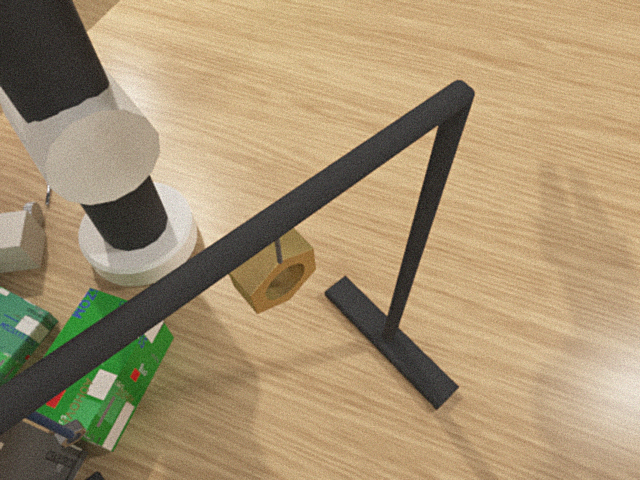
Along the viewing direction, how far away is the nut at [76, 430]? Around 8.1 inches
How far off is pixel [121, 160] from whoever took this picture? Around 16.4 inches
Pixel [357, 322] — depth? Around 20.3 inches
Let me know the depth of pixel [339, 282]. Around 21.2 inches
Pixel [111, 408]: less than 34 inches from camera? Reply YES or NO. YES
What's the camera depth reading for pixel [99, 376]? Around 16.9 inches
dist the nut at [76, 430] to pixel [121, 160]? Around 10.3 inches
